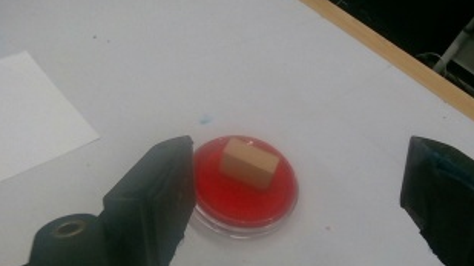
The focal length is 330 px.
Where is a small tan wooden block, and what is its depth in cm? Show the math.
Position in the image: (249, 165)
Edges: (222, 153), (273, 174)
Apparent span = √((273 − 222)² + (174 − 153)²) = 55 px
Actual span ≈ 3.5 cm
Depth = focal length × actual span ÷ apparent span = 330 × 3.5 ÷ 55 = 21.0 cm
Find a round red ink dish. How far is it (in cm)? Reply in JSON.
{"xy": [243, 211], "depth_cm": 21.4}
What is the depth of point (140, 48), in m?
0.317
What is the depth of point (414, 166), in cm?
9.2
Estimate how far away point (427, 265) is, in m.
0.244
